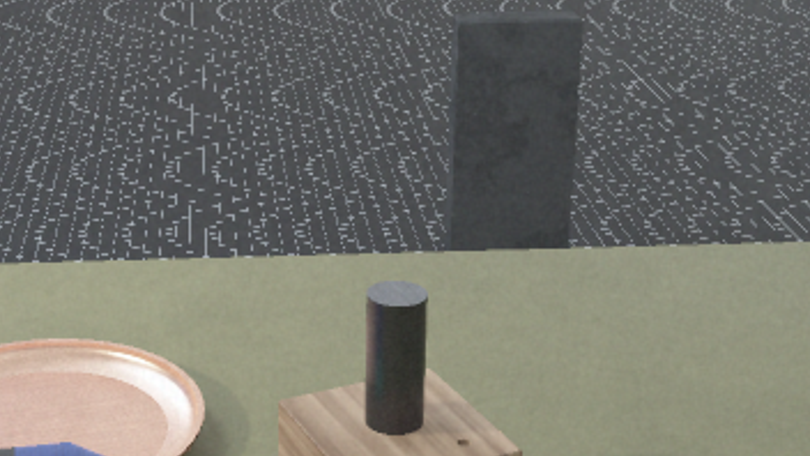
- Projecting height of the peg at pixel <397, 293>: 54 mm
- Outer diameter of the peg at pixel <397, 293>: 23 mm
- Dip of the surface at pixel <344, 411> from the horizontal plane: 0 deg
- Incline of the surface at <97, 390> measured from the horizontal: 0 deg
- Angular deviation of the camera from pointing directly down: 67 deg
